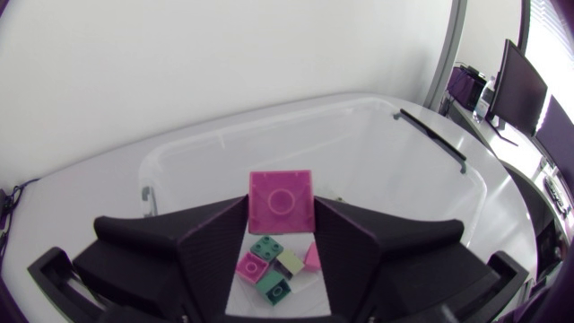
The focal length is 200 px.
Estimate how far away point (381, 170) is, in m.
0.261
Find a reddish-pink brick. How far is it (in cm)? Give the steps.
Pixel: (281, 198)
Edges: (280, 170), (281, 233)
Size in the image = √((281 − 280)² + (233 − 170)²) = 63 px
Real size ≈ 3.1 cm
Distance = focal length × real size ÷ size in the image = 200 × 3.1 ÷ 63 = 9.8 cm
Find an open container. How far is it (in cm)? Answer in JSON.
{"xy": [207, 149], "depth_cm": 15.7}
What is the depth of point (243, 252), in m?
0.246
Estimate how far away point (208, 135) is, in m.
0.158
